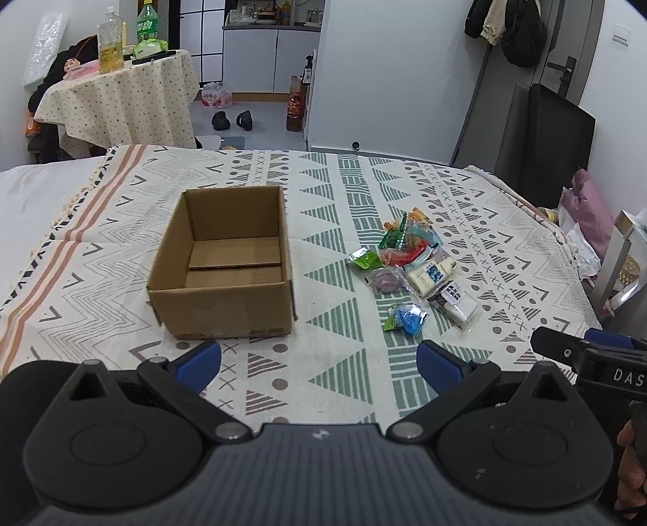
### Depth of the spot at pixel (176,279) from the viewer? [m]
0.365

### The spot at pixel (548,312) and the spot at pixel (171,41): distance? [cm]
367.4

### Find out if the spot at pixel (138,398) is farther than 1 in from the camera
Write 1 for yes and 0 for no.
1

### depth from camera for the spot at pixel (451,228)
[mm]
588

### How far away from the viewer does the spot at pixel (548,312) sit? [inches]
16.9

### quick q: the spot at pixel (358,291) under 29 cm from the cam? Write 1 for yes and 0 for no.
0

